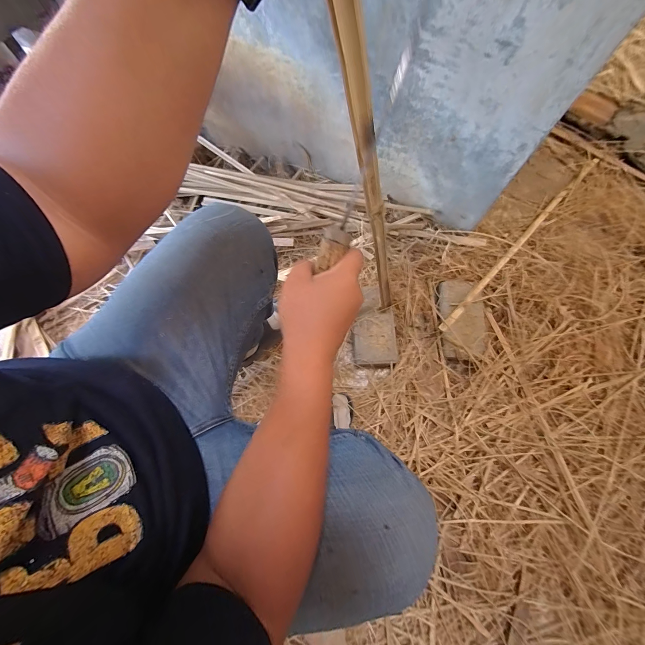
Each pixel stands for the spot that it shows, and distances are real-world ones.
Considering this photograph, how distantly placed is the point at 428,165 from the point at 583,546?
0.861 metres

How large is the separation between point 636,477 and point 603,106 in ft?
3.707

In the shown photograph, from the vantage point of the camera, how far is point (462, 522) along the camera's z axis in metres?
0.576

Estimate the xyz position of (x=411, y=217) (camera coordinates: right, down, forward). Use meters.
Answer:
(0.254, -0.298, 0.798)

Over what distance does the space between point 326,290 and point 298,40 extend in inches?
24.33

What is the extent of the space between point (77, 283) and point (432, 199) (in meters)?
0.778

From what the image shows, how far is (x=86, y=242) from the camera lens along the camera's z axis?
218 millimetres

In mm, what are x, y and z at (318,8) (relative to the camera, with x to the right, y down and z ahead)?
(-7, -559, 498)

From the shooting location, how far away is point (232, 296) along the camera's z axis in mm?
387

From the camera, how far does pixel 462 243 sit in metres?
0.777

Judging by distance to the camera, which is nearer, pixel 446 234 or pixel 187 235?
pixel 187 235

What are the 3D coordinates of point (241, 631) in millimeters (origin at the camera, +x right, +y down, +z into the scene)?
(-72, 277, 251)

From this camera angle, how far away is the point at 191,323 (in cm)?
36.6

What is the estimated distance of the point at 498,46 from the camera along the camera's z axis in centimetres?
43.3

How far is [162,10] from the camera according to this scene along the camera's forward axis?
0.163 metres

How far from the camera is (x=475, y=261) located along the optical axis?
758 mm

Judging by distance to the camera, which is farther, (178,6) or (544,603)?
(544,603)

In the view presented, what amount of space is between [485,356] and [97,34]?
0.770 metres

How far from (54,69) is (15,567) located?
0.306 m

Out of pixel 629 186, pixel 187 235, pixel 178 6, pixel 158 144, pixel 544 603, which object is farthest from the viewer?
pixel 629 186

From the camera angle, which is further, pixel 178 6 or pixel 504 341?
pixel 504 341

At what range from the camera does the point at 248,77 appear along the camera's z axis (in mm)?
681

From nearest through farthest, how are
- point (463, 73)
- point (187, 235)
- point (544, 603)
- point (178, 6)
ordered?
point (178, 6), point (187, 235), point (463, 73), point (544, 603)
